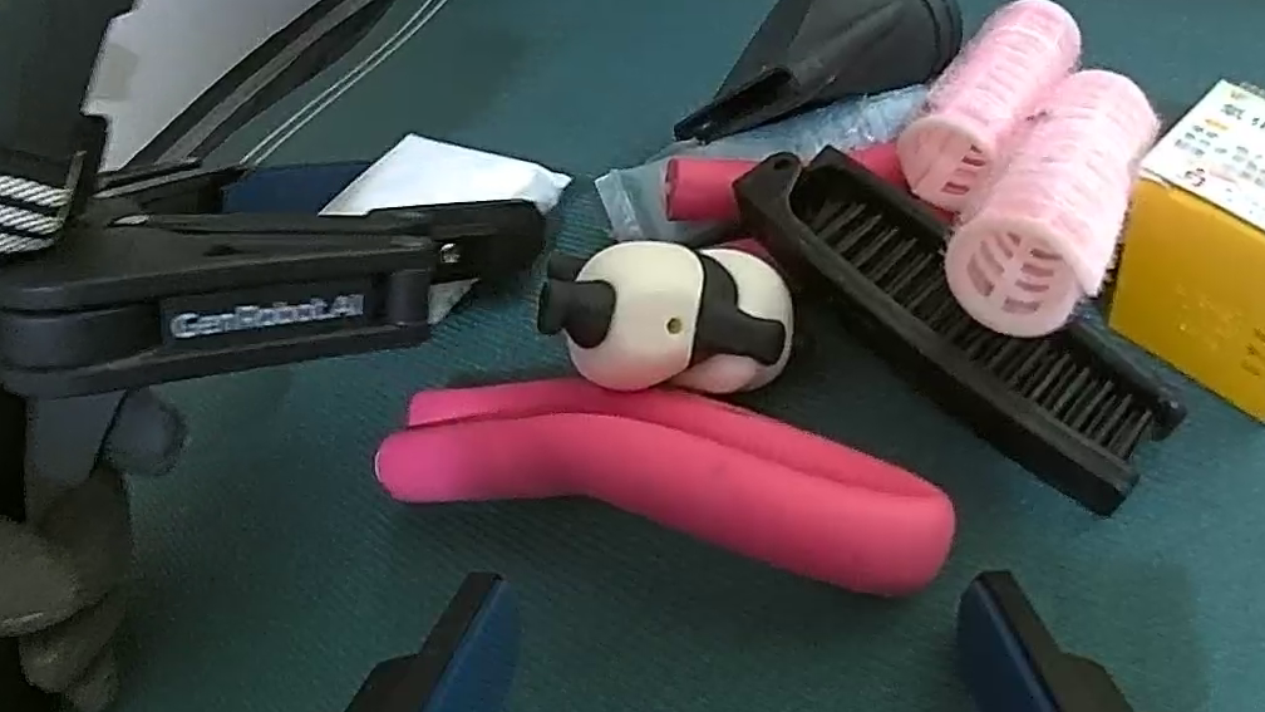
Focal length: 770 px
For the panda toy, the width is 25 mm.
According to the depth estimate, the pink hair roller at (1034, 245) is 114 mm from the camera.
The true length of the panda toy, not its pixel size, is 47 mm.
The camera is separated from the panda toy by 131 mm.
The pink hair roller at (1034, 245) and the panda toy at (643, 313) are 66 mm apart.
